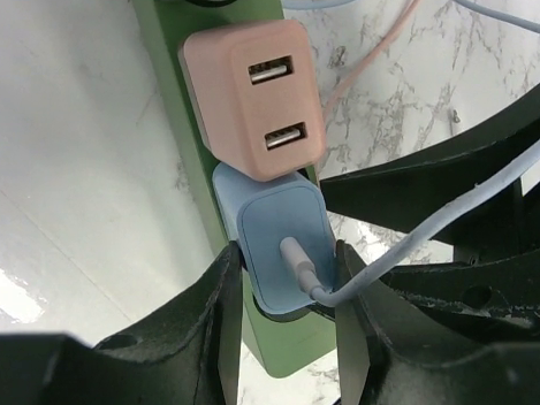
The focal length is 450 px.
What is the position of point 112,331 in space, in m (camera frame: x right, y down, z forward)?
(-0.074, 0.061, 0.217)

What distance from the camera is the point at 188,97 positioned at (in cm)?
14.8

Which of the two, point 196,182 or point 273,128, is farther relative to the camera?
point 196,182

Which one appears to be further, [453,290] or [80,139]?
[80,139]

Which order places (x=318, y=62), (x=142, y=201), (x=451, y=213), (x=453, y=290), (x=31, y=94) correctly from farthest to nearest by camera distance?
1. (x=318, y=62)
2. (x=142, y=201)
3. (x=31, y=94)
4. (x=453, y=290)
5. (x=451, y=213)

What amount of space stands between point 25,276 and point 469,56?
28.1 centimetres

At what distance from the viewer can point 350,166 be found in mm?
264

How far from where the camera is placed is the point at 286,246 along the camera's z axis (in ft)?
0.431

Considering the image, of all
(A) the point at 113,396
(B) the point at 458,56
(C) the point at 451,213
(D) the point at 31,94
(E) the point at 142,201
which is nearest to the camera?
(A) the point at 113,396

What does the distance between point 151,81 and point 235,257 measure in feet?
0.316

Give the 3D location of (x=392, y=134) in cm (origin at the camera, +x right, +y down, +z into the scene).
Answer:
(7.5, -4.2, 27.4)

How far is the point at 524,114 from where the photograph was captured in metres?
0.165

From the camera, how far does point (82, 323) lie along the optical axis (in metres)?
0.208

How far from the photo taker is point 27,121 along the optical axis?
16.9 centimetres

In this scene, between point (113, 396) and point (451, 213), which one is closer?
point (113, 396)

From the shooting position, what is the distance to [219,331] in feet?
0.259

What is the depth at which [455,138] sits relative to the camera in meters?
0.188

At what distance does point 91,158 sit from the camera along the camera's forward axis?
185 millimetres

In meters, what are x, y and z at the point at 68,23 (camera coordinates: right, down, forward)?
(-0.073, -0.065, 0.165)

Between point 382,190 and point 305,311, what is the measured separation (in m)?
0.065

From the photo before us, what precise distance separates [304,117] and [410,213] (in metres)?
0.106

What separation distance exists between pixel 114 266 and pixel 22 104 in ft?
0.257

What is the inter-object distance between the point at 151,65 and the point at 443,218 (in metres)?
0.133
